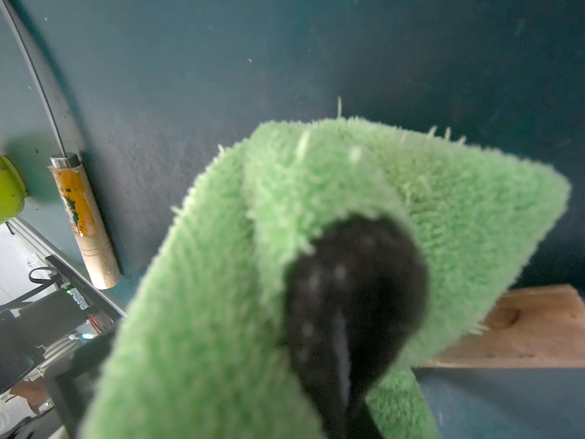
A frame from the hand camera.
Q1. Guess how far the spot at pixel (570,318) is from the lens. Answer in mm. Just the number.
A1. 71

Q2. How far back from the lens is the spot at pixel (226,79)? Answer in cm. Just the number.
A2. 11.8

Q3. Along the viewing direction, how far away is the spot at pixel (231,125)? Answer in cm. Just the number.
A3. 12.7

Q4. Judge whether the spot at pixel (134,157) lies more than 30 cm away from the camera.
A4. No

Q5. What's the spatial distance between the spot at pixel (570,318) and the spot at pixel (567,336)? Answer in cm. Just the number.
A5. 0.5

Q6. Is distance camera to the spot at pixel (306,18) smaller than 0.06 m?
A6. No

